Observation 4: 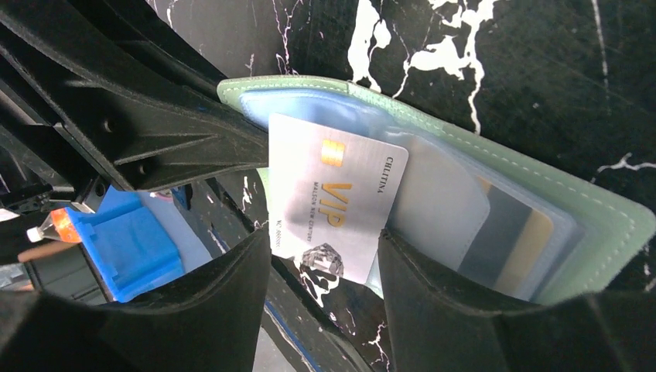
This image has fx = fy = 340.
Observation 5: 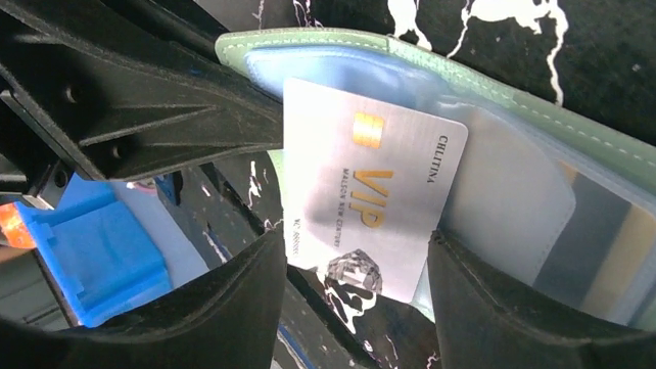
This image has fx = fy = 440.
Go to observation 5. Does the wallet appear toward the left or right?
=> right
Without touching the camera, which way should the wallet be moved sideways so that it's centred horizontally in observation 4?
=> left
